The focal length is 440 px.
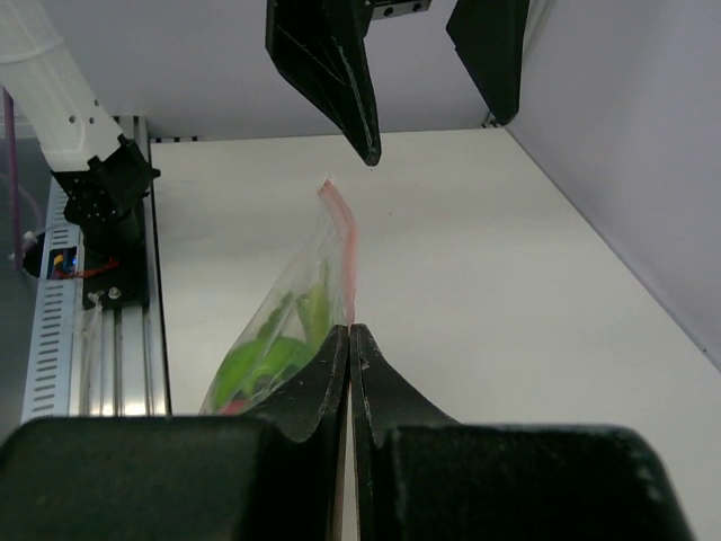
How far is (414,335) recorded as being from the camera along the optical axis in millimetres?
565

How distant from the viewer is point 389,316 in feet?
1.89

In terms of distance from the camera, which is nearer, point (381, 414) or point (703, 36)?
point (381, 414)

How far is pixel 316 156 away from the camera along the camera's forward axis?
777 millimetres

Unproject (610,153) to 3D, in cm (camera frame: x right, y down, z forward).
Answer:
(43.2, -20.8, 75.6)

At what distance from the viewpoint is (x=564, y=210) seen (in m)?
0.80

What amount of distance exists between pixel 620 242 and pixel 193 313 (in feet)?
2.30

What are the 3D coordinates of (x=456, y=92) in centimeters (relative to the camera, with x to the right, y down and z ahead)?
(20.8, -39.1, 94.8)

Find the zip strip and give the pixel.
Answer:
(350, 271)

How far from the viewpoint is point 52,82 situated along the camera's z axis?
1.289 ft

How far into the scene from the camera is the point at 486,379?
54.0 cm

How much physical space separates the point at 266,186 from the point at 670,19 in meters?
0.65

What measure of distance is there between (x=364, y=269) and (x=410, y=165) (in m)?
0.28

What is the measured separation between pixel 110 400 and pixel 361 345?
16.85 inches

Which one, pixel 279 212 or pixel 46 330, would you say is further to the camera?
pixel 279 212

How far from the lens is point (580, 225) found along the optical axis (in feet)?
2.56

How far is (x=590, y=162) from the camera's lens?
79.5 centimetres
